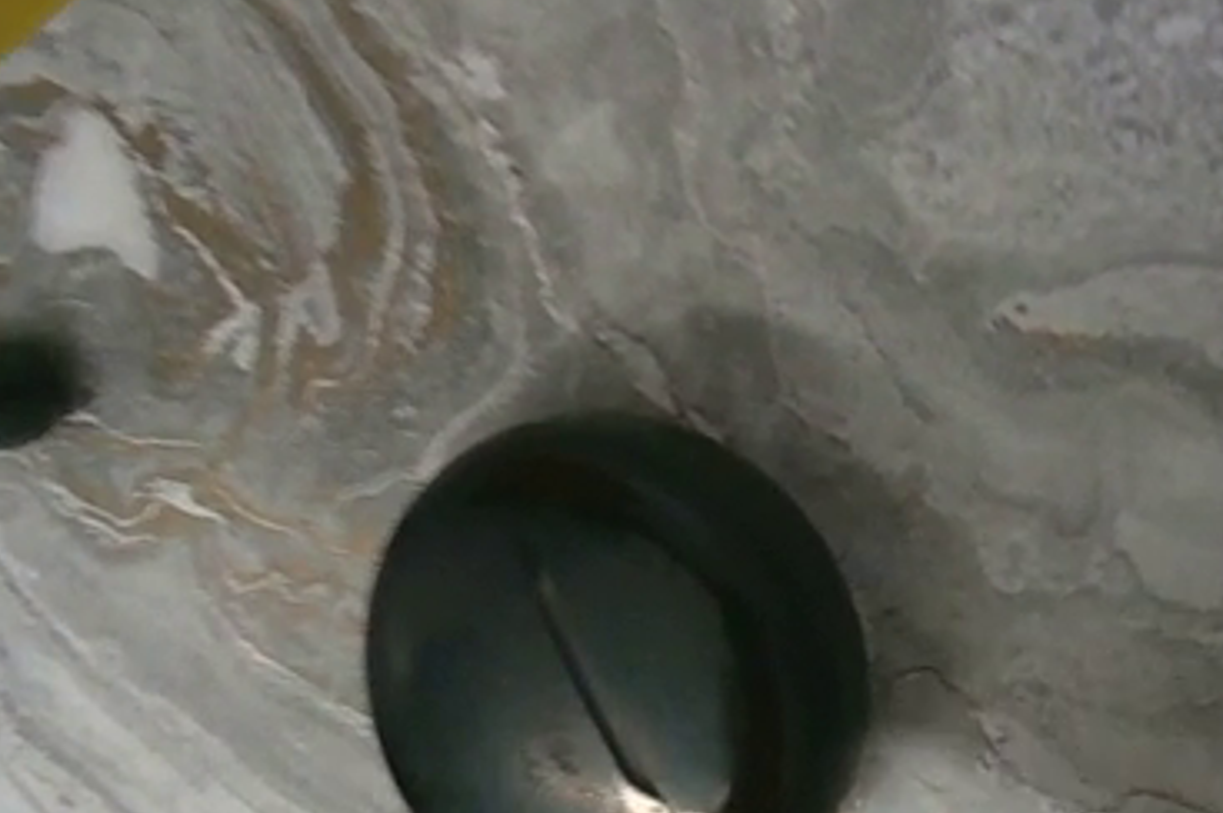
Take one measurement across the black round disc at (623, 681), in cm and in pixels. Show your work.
Physical size ≈ 4.6 cm
Endpoints: (371, 681), (868, 681)
Size in pixels = 868 - 371 = 497 px
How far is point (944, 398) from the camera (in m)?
0.112
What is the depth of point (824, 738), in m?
0.110
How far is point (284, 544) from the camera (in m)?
0.152
